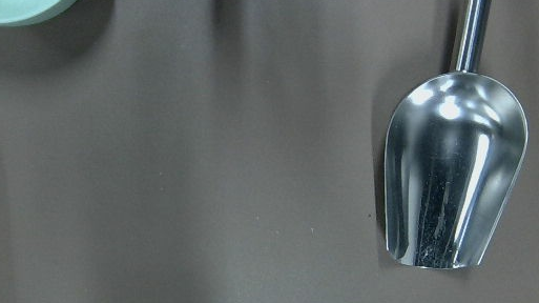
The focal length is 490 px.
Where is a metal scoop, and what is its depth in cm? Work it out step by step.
Location: (457, 135)
Edge pixels: (418, 86), (527, 132)
Size in the image = sqrt((527 - 418)^2 + (132 - 86)^2) = 118 px
Real size: about 8.1 cm
Distance = focal length * real size / size in the image = 490 * 8.1 / 118 = 33.6 cm
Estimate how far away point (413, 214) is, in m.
0.352
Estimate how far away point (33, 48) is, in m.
0.381
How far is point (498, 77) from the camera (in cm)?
37.6
